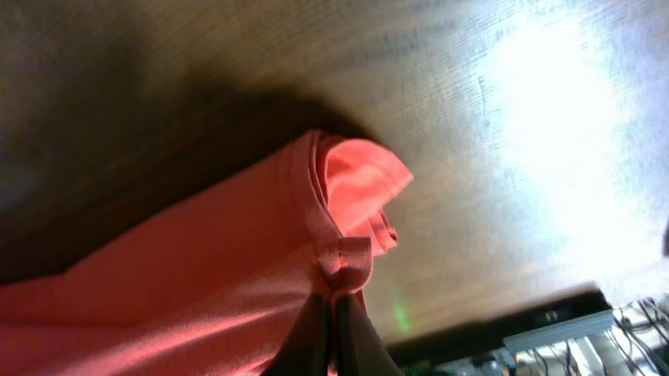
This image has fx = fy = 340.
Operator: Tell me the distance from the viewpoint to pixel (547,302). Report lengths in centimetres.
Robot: 33.1 cm.
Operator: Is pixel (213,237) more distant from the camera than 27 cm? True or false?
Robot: False.
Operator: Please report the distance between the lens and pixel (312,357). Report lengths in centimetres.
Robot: 6.0 cm.
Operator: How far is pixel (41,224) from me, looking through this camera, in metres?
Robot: 0.198 m.
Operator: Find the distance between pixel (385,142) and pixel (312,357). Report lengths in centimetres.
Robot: 13.1 cm.
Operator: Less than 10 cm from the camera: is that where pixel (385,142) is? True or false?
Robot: False.
